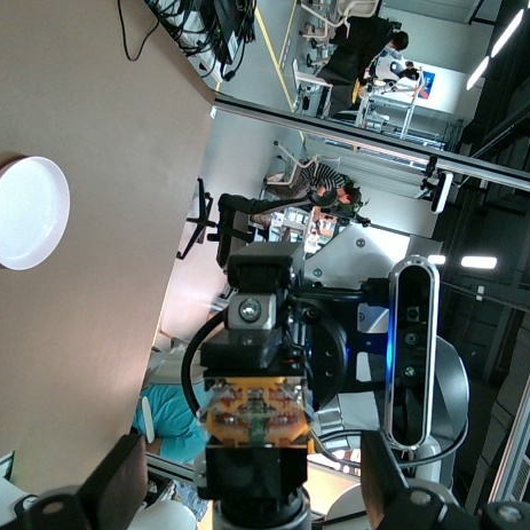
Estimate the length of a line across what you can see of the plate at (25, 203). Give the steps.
Physical size ≈ 18.4 cm
Edges: (24, 158), (24, 269)
Size in the image = 269 − 158 = 111 px
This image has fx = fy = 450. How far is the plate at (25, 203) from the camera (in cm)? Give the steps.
Distance from the camera = focal length × physical size ÷ size in the image = 450 × 18.4 ÷ 111 = 74.6 cm
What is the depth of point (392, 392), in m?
0.315
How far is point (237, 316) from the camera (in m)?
0.275
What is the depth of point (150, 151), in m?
1.090
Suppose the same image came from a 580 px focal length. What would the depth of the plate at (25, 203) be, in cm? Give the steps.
Distance from the camera = focal length × physical size ÷ size in the image = 580 × 18.4 ÷ 111 = 96.1 cm
